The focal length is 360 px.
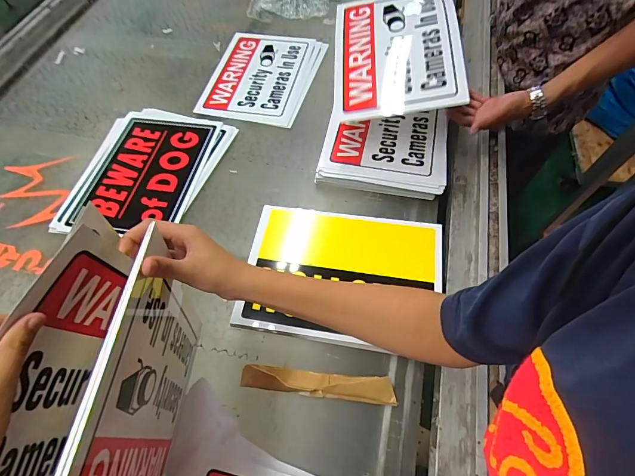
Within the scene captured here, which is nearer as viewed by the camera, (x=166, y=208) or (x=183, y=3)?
(x=166, y=208)

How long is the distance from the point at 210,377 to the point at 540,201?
1.645 meters

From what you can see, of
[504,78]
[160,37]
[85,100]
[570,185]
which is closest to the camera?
[504,78]

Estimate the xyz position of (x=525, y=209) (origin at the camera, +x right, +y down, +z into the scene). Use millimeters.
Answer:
(964, -131, 1646)

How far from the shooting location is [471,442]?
1.721ft

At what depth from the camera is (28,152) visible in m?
0.880

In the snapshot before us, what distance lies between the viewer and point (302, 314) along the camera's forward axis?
404mm

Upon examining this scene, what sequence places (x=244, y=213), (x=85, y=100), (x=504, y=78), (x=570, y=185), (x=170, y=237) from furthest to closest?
1. (x=570, y=185)
2. (x=85, y=100)
3. (x=504, y=78)
4. (x=244, y=213)
5. (x=170, y=237)

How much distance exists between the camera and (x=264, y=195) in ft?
2.545

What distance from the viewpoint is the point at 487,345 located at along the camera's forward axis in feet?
1.056

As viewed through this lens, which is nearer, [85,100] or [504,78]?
[504,78]

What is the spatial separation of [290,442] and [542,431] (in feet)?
1.297

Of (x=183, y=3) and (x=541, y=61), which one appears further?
(x=183, y=3)

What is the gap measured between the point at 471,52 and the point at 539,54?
332 millimetres

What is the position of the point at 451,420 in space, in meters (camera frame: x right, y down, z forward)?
(0.207, 0.282, 0.548)

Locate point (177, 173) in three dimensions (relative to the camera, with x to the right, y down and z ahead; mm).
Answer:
(-318, -146, 806)

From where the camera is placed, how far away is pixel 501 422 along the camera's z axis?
0.275 meters

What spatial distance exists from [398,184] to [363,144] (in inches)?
4.86

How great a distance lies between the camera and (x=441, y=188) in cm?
71.9

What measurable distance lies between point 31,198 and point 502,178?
104.3 centimetres

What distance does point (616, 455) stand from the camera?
17.6 cm

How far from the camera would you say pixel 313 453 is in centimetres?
52.3

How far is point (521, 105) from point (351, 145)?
33.6 cm
